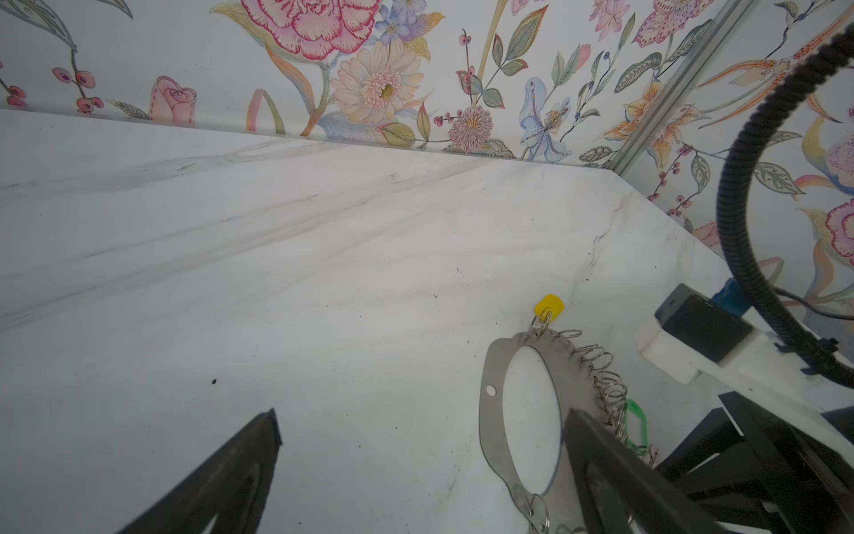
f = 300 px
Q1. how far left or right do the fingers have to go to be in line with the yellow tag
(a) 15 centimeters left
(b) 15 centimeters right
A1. (b)

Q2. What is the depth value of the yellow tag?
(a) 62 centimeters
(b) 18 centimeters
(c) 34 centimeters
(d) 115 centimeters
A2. (c)

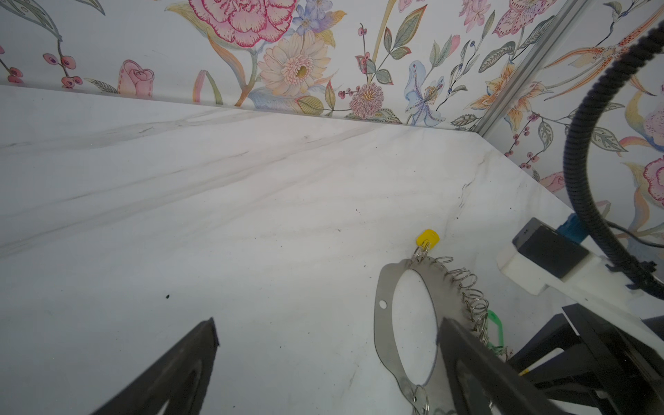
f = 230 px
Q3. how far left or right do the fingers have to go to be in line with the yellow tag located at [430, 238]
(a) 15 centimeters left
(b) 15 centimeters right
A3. (b)

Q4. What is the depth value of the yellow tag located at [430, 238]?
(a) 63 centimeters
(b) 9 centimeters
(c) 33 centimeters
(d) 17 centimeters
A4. (c)

